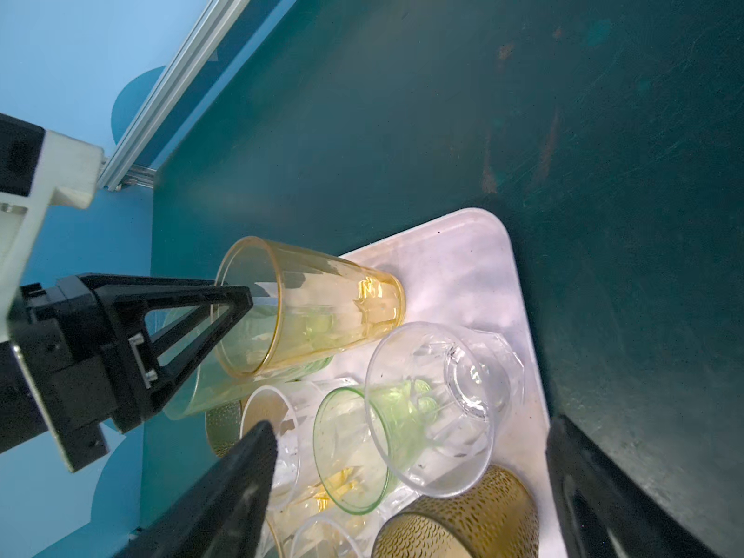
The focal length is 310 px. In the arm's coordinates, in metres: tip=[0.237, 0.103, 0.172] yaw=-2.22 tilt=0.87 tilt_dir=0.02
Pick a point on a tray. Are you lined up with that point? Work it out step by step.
Tray: pixel (449, 258)
Spot straight below the gripper: (533, 367)
Error right in the image ≈ -0.064 m
Error up in the image ≈ 0.079 m
Image right, in the arm's axes = (cos(yaw), sin(yaw)) = (cos(-2.22), sin(-2.22)) = (-0.605, -0.797)
Image up, in the arm's axes = (-sin(yaw), cos(yaw)) = (0.797, -0.605)
Move = error right · image right + error up · image up = -0.064 · (-0.605, -0.797) + 0.079 · (0.797, -0.605) = (0.102, 0.003) m
Goal = tip + move = (0.237, 0.103) + (0.102, 0.003) = (0.339, 0.106) m
Distance to move = √(0.102² + 0.003²) = 0.102 m
Lined up (within 0.02 m)? 0.102 ≥ 0.02, so no
